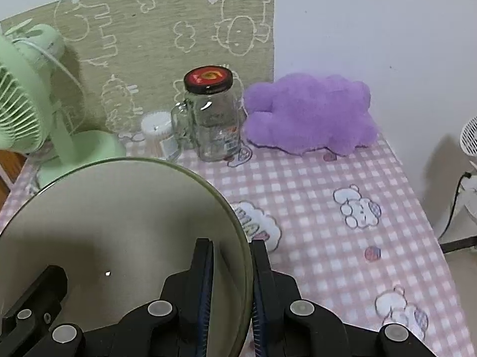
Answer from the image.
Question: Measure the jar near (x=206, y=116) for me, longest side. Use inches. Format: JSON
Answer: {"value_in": 5.9}

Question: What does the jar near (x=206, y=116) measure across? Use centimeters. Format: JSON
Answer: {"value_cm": 9.8}

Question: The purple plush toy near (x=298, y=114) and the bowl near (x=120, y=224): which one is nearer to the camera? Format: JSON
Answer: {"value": "bowl"}

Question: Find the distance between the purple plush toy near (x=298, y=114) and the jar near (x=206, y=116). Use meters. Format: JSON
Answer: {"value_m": 0.145}

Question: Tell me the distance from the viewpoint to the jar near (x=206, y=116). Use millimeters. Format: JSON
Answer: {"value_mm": 441}

